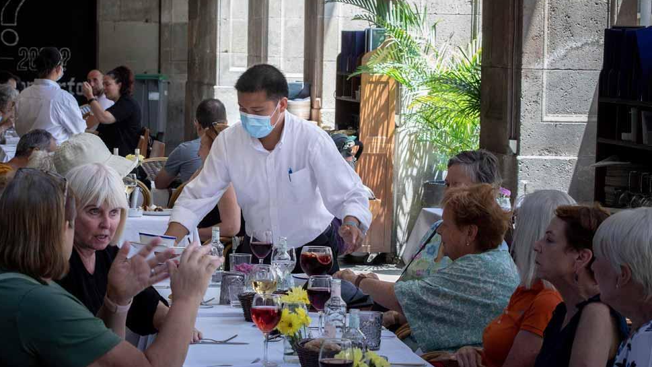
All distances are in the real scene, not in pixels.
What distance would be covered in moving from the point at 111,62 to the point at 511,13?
14255 millimetres

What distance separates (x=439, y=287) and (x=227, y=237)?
92.5 inches

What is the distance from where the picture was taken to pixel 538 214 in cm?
329

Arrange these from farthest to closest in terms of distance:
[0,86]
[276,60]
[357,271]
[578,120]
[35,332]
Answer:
1. [276,60]
2. [0,86]
3. [357,271]
4. [578,120]
5. [35,332]

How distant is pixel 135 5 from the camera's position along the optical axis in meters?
20.3

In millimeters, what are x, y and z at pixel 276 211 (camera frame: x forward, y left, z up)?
(4819, 227, -129)

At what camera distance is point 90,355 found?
2268mm

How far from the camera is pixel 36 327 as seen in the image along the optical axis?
224 centimetres

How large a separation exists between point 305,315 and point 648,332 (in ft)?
3.09

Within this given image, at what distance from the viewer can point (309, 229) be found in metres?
4.84

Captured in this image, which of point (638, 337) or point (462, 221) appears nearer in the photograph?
point (638, 337)

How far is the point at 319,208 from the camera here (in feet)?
16.1

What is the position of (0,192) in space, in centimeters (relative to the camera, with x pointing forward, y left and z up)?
(236, 73, -2)

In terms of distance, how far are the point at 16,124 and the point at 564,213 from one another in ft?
22.9

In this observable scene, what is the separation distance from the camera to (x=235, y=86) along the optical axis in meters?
4.74

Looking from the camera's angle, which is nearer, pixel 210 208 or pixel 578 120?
pixel 210 208

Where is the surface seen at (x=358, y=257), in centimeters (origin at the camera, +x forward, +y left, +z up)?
(942, -29, -66)

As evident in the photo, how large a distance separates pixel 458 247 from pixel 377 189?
19.0 ft

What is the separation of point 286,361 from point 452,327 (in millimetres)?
890

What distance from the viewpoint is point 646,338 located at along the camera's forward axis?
7.75 ft

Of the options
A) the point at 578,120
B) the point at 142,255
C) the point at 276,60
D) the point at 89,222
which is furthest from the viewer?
the point at 276,60

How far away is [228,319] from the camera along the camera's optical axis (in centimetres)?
363

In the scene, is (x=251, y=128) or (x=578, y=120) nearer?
(x=251, y=128)
